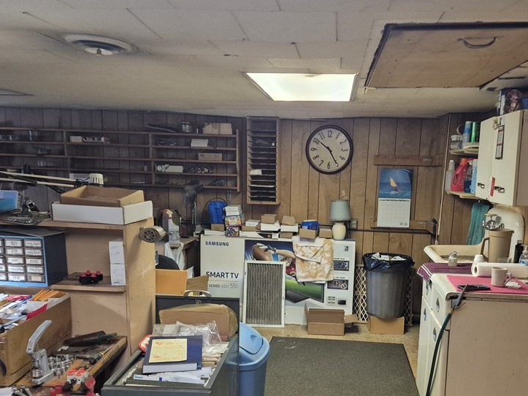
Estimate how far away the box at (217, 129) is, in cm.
476.5
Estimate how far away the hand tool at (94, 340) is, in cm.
203.4
